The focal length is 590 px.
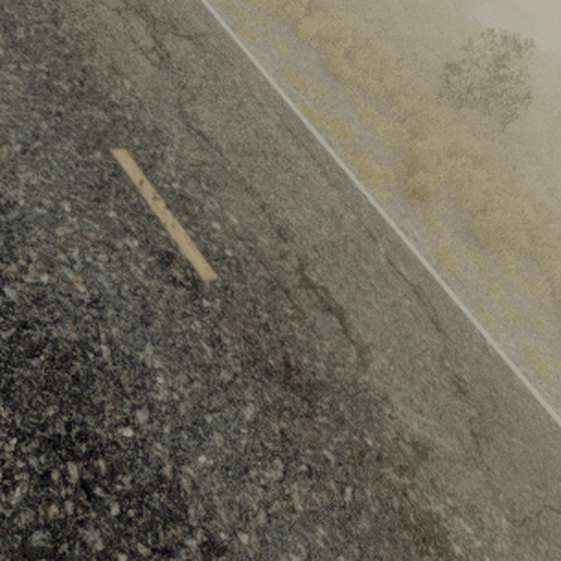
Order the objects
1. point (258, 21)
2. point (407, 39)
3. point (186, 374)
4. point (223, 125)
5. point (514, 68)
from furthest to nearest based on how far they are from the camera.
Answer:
point (407, 39)
point (514, 68)
point (258, 21)
point (223, 125)
point (186, 374)

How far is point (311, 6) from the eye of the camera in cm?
1350

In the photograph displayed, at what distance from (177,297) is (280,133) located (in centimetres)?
382

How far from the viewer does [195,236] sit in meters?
6.00

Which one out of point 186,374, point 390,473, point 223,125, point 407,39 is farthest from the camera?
point 407,39

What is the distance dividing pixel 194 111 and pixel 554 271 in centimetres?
712

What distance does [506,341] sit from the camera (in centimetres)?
820

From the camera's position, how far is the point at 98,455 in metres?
4.15

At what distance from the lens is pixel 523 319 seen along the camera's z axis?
28.7 feet

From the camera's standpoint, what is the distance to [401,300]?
717 centimetres

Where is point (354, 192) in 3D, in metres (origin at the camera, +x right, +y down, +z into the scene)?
(1.10, -1.27, 8.40)

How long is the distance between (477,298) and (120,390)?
5.85 meters

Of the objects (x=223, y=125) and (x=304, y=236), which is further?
(x=223, y=125)

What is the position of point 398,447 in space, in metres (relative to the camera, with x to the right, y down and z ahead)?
(1.14, 1.59, 5.49)

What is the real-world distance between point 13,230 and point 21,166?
79 cm

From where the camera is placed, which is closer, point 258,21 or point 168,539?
point 168,539

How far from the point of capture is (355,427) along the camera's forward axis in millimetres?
5386

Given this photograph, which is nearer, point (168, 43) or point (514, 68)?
point (168, 43)

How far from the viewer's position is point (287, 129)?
8.54 metres

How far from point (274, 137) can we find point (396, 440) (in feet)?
14.9

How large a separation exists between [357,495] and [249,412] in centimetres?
116

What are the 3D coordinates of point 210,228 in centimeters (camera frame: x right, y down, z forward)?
(-69, -53, 618)

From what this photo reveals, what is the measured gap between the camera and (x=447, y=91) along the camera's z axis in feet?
44.1
